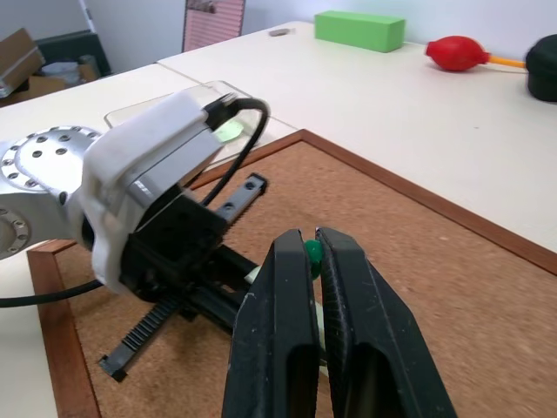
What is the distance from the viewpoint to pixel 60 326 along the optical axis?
0.217 metres

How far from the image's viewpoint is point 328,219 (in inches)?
10.74

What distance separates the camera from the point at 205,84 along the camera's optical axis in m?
0.554

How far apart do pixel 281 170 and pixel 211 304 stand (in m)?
0.198

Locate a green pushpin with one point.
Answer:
[311, 252]

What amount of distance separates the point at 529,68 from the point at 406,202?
11.21 inches

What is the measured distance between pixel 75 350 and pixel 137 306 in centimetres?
4.2

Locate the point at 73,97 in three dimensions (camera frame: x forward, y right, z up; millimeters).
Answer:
(593, -354, 198)

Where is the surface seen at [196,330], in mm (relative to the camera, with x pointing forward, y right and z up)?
(206, -47, -73)

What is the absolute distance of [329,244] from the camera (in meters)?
0.086

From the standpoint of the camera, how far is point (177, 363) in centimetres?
19.1

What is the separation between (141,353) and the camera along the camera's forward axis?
5.89 inches

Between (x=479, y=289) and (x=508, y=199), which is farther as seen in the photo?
(x=508, y=199)

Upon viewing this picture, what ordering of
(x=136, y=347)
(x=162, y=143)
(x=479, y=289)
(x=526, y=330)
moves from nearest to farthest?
(x=162, y=143) → (x=136, y=347) → (x=526, y=330) → (x=479, y=289)

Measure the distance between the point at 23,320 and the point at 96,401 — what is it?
9.5 centimetres

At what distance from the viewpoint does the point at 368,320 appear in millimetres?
62

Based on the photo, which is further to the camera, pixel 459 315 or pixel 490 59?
pixel 490 59

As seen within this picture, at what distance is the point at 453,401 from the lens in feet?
0.536
